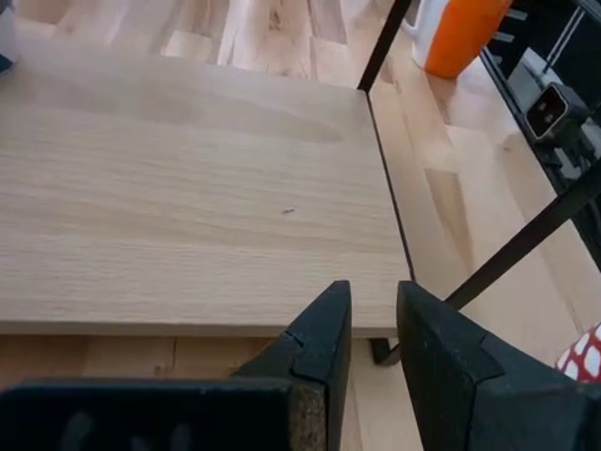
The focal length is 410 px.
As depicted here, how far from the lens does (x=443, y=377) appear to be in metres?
0.068

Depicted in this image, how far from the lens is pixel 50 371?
196 mm

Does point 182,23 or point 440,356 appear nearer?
point 440,356

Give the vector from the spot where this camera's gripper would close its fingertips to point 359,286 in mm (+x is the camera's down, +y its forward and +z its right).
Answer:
(10, 90, 8)

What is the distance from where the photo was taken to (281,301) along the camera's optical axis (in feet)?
0.611

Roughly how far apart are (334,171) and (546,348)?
0.178 meters

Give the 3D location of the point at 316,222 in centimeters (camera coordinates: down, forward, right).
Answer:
(-0.2, 21.9, 0.9)

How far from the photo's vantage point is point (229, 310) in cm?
17.9

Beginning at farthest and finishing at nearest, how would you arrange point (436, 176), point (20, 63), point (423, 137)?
point (423, 137)
point (436, 176)
point (20, 63)

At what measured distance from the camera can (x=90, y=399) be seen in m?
0.036

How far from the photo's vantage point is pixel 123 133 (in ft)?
0.769

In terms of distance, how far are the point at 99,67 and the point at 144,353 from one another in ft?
0.591

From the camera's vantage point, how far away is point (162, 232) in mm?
198

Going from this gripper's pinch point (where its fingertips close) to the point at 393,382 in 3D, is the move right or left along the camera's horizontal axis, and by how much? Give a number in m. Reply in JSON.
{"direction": "right", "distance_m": 0.030}

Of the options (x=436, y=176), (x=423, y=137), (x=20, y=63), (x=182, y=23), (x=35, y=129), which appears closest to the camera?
(x=35, y=129)

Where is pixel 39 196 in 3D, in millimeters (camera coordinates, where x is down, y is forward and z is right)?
(-13, 198, -119)

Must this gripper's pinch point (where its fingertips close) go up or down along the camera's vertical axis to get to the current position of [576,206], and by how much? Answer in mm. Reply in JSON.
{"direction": "up", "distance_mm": 26}

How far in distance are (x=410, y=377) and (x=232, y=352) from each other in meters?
0.142

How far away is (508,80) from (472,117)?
0.359 feet

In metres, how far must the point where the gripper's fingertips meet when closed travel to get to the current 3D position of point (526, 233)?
0.063

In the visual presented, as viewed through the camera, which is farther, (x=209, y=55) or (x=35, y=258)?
(x=209, y=55)

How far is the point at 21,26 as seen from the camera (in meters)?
0.357

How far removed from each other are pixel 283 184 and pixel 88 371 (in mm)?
132

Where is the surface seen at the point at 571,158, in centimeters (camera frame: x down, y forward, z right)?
(-6.3, 35.5, 25.5)

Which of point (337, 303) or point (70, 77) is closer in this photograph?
point (337, 303)

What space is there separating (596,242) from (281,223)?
28.0cm

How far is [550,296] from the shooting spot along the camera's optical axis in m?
0.272
